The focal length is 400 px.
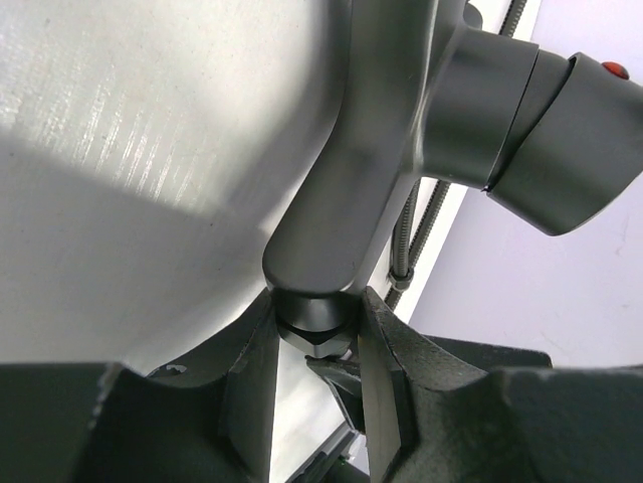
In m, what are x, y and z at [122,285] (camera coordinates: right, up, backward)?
(-0.049, -0.008, -0.096)

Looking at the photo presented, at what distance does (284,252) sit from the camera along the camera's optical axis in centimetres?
11.8

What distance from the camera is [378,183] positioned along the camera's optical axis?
0.122m

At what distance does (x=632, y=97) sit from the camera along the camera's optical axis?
11.8cm

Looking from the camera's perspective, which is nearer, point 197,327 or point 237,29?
point 237,29

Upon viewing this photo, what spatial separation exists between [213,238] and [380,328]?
57 millimetres

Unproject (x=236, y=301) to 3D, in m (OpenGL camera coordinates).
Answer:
(-0.032, -0.018, -0.147)

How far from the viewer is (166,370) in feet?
0.240

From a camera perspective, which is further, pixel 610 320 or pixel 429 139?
pixel 610 320

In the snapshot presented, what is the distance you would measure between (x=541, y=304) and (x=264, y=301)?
75.5 centimetres

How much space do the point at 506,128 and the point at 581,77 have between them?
26 mm

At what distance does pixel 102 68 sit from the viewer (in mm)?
70

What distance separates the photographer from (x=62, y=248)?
0.256 feet

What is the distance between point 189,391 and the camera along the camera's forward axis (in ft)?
0.157

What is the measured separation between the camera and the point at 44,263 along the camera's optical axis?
0.250 ft

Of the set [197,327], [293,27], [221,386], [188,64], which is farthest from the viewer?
[197,327]

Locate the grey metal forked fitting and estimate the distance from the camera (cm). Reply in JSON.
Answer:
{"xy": [347, 171], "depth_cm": 12.3}

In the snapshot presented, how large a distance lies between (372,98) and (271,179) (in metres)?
0.043
